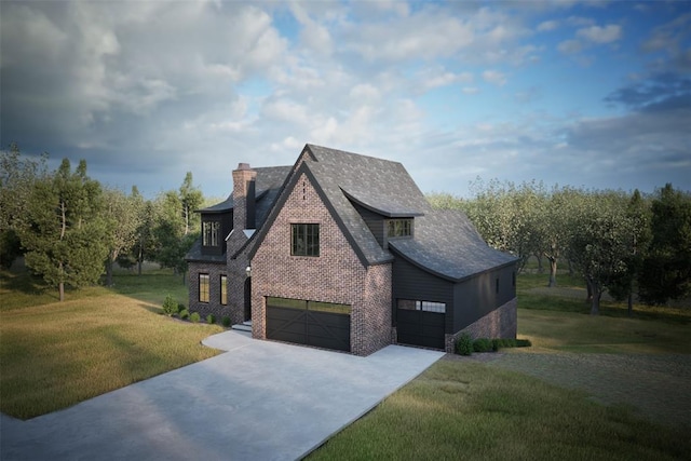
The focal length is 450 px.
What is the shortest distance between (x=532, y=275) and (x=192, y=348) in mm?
53941

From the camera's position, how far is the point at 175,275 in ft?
184

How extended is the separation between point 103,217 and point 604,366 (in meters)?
43.1

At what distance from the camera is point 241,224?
1027 inches

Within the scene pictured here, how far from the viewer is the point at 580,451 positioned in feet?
35.6

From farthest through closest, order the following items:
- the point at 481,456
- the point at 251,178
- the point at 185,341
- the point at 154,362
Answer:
1. the point at 251,178
2. the point at 185,341
3. the point at 154,362
4. the point at 481,456

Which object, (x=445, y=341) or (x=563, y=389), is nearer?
(x=563, y=389)

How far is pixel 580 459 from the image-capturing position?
34.6ft

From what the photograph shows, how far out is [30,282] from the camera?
135 feet

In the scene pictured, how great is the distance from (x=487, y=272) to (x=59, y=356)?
2076cm

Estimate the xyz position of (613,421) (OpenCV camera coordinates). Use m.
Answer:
(7.59, 5.41, 12.66)

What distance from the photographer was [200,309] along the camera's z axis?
28297 millimetres

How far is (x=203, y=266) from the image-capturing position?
28.1 meters

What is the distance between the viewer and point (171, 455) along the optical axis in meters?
10.7

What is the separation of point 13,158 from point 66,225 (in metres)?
20.0

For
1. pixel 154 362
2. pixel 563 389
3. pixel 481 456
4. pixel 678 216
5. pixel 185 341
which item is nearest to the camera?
pixel 481 456

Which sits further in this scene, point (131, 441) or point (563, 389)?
point (563, 389)

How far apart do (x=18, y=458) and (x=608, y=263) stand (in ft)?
136

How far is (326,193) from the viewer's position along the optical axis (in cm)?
2017

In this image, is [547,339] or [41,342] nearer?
[41,342]

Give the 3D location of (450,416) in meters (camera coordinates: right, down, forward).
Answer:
(3.03, 5.34, 12.87)

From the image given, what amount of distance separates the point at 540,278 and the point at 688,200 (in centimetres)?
1958

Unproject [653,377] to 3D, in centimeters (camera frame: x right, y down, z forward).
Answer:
(1191, 567, 1728)
